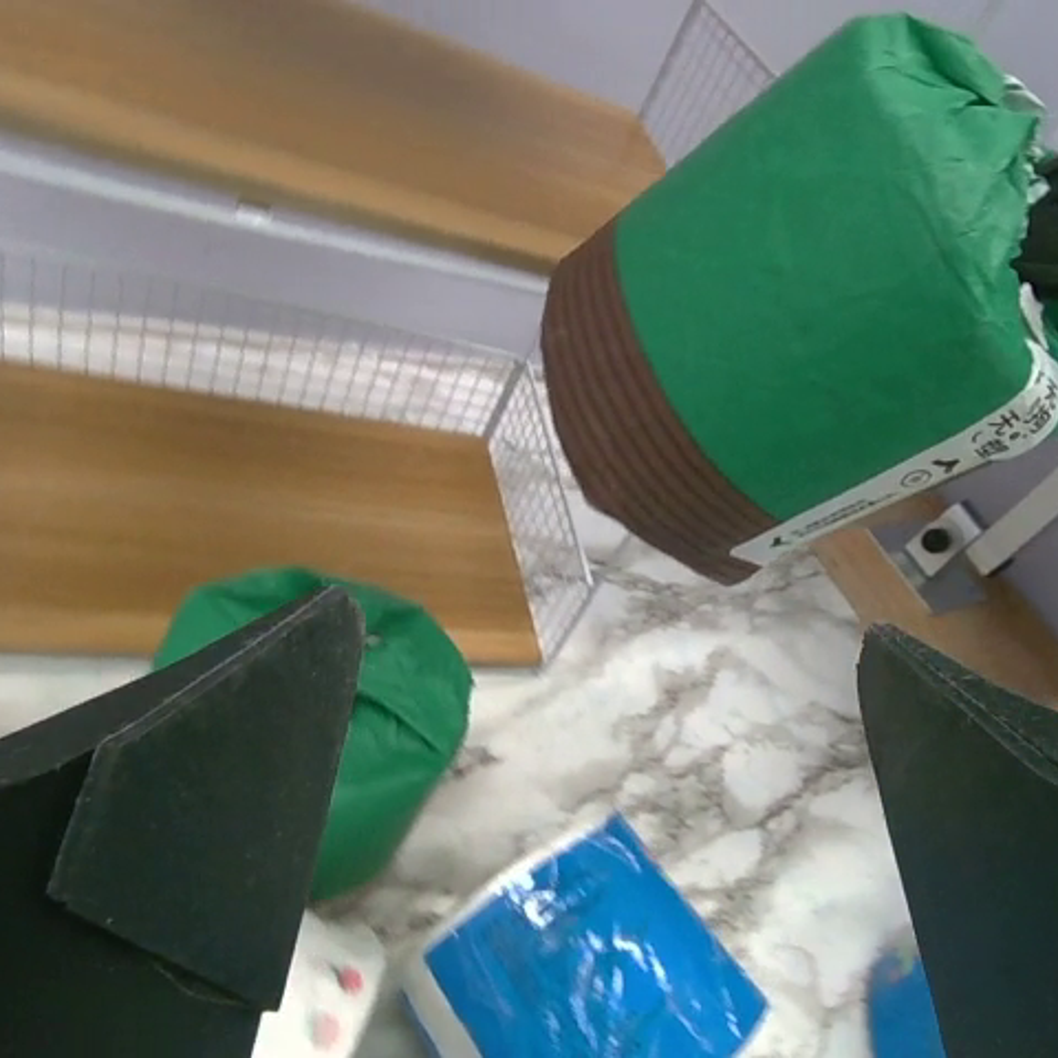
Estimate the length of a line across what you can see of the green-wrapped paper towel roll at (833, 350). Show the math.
True size: about 10.6 cm
Edges: (730, 120), (900, 498)
Apparent size = sqrt((900 - 730)^2 + (498 - 120)^2) = 414 px
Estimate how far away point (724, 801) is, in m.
0.513
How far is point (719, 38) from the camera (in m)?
0.445
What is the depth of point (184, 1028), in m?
0.093
